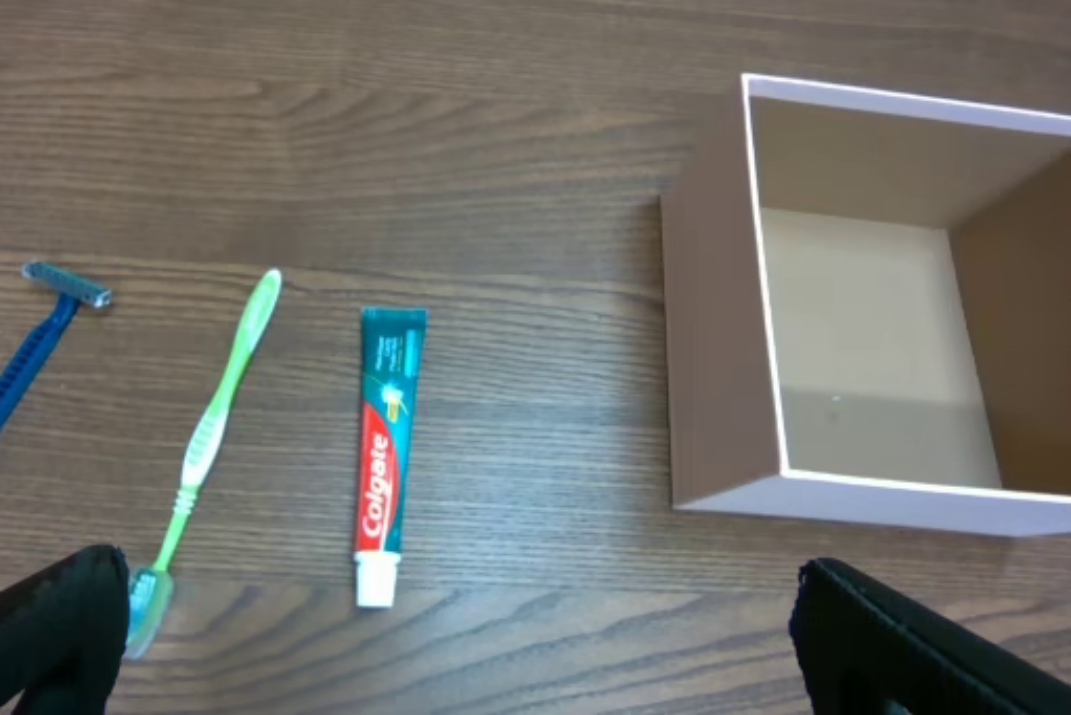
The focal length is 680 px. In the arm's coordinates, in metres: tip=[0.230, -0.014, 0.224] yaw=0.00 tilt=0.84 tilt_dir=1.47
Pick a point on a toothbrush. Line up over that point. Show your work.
Toothbrush: pixel (149, 586)
Going straight down, the gripper lands at: (403, 598)
Offset right in the image ≈ -0.112 m
Offset up in the image ≈ 0.003 m
Image right, in the arm's axes = (cos(yaw), sin(yaw)) = (cos(0.00), sin(0.00)) = (1.000, 0.000)
Image up, in the arm's axes = (-sin(yaw), cos(yaw)) = (0.000, 1.000)
Move = offset right * image right + offset up * image up = -0.112 * (1.000, 0.000) + 0.003 * (0.000, 1.000) = (-0.112, 0.003) m
New position = tip + move = (0.230, -0.014) + (-0.112, 0.003) = (0.118, -0.011) m
Length of the move = sqrt((-0.112)^2 + 0.003^2) = 0.112 m
Lined up to begin with (within 0.02 m)? 0.112 >= 0.02, so no
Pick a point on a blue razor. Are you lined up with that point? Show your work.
Blue razor: pixel (78, 292)
Going straight down, the gripper lands at: (403, 598)
Offset right in the image ≈ -0.167 m
Offset up in the image ≈ 0.139 m
Image right, in the arm's axes = (cos(yaw), sin(yaw)) = (cos(0.00), sin(0.00)) = (1.000, 0.000)
Image up, in the arm's axes = (-sin(yaw), cos(yaw)) = (0.000, 1.000)
Move = offset right * image right + offset up * image up = -0.167 * (1.000, 0.000) + 0.139 * (0.000, 1.000) = (-0.167, 0.139) m
New position = tip + move = (0.230, -0.014) + (-0.167, 0.139) = (0.063, 0.125) m
Length of the move = sqrt((-0.167)^2 + 0.139^2) = 0.217 m
Lined up (within 0.02 m)? 0.217 >= 0.02, so no
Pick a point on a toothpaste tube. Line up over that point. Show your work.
Toothpaste tube: pixel (390, 326)
Going straight down, the gripper lands at: (403, 598)
Offset right in the image ≈ -0.012 m
Offset up in the image ≈ 0.131 m
Image right, in the arm's axes = (cos(yaw), sin(yaw)) = (cos(0.00), sin(0.00)) = (1.000, 0.000)
Image up, in the arm's axes = (-sin(yaw), cos(yaw)) = (0.000, 1.000)
Move = offset right * image right + offset up * image up = -0.012 * (1.000, 0.000) + 0.131 * (0.000, 1.000) = (-0.012, 0.131) m
New position = tip + move = (0.230, -0.014) + (-0.012, 0.131) = (0.218, 0.117) m
Length of the move = sqrt((-0.012)^2 + 0.131^2) = 0.132 m
Lined up to begin with (within 0.02 m)? 0.132 >= 0.02, so no
